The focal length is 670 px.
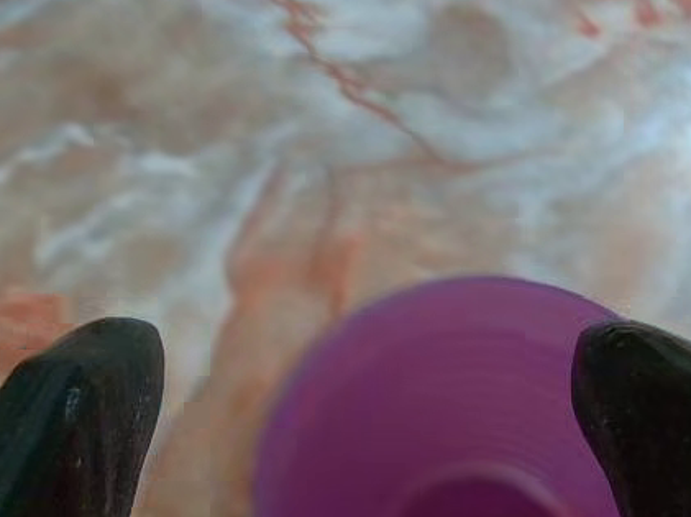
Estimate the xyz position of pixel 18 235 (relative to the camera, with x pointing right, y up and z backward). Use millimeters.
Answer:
(-141, 10, -281)

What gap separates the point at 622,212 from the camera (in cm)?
23.0

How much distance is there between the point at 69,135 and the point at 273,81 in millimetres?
101

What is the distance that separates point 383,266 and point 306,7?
6.60 inches

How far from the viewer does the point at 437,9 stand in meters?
0.316

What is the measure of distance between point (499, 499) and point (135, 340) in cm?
12.3

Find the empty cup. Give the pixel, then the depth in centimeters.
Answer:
(480, 509), 17.6 centimeters

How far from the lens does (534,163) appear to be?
251 mm

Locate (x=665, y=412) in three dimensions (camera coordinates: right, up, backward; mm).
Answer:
(37, -18, -78)

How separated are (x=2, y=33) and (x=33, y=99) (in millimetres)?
78

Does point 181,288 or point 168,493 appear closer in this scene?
point 168,493

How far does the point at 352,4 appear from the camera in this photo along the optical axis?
332 mm

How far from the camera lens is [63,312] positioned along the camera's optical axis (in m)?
0.250

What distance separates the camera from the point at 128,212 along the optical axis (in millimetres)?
276

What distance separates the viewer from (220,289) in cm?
24.2

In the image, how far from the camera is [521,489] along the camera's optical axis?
17.7cm

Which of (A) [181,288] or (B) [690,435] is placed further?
(A) [181,288]

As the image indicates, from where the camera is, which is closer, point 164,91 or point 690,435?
point 690,435
